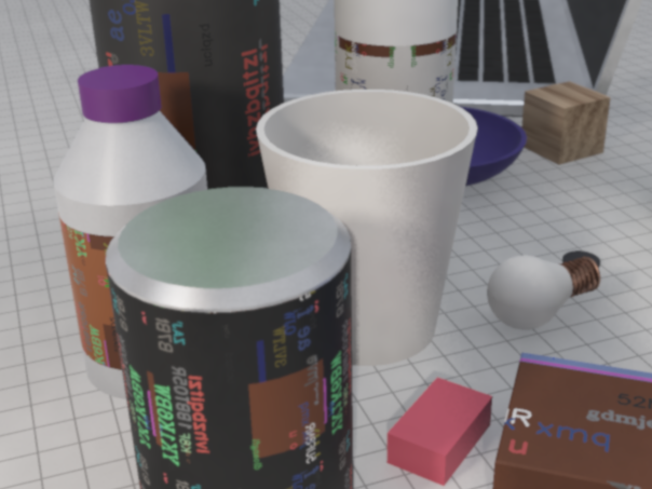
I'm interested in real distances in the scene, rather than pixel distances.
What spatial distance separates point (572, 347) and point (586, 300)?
0.138ft

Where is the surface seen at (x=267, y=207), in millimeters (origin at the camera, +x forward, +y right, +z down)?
(299, -19, -12)

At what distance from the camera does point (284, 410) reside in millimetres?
274

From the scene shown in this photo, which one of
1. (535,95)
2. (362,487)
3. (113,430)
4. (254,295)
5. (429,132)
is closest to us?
(254,295)

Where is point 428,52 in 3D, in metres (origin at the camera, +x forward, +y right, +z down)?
(0.441, 0.048, -0.090)

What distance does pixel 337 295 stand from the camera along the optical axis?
0.274 metres

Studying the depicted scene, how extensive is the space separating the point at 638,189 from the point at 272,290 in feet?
1.211

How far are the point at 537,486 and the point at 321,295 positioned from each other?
0.358 ft

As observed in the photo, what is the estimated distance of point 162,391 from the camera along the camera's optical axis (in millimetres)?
273

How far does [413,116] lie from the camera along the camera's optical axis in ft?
1.394

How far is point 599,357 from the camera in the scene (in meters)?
0.411

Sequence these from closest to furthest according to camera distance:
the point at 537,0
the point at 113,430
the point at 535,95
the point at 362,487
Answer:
the point at 362,487, the point at 113,430, the point at 535,95, the point at 537,0

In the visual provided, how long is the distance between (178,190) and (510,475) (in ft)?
0.522

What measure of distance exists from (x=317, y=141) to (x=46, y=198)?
0.711 feet

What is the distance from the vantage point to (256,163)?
447 mm

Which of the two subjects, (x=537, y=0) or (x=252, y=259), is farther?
(x=537, y=0)

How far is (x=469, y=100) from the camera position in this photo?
673mm

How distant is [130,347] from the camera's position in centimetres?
27.5

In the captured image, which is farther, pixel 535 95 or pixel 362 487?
pixel 535 95

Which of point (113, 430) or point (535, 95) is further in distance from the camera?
point (535, 95)

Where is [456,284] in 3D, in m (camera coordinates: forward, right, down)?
(0.469, 0.065, 0.020)

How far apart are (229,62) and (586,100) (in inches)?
10.61

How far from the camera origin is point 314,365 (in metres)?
0.275
